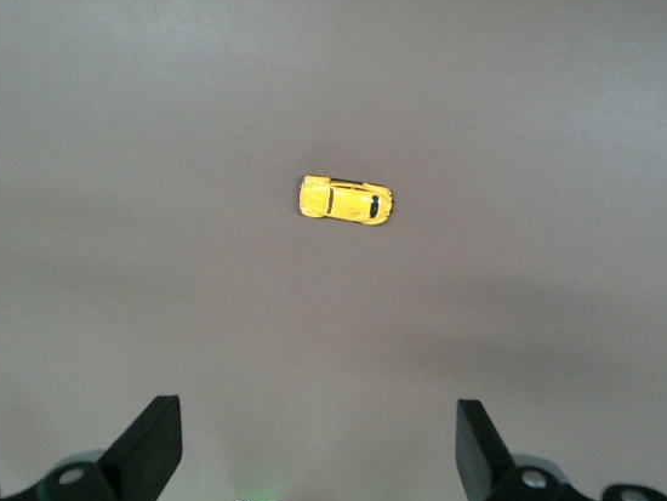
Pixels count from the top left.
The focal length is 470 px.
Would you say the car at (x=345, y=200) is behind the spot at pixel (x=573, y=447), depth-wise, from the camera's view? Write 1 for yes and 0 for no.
0
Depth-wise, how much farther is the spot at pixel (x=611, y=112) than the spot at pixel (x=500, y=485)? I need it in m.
0.404
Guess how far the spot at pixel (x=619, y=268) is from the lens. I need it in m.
0.551
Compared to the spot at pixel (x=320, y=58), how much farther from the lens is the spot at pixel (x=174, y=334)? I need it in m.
0.093
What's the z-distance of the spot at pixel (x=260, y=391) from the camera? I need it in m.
0.623
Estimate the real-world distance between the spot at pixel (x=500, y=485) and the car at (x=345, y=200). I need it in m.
0.431
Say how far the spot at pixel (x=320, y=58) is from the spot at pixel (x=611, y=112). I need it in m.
0.334
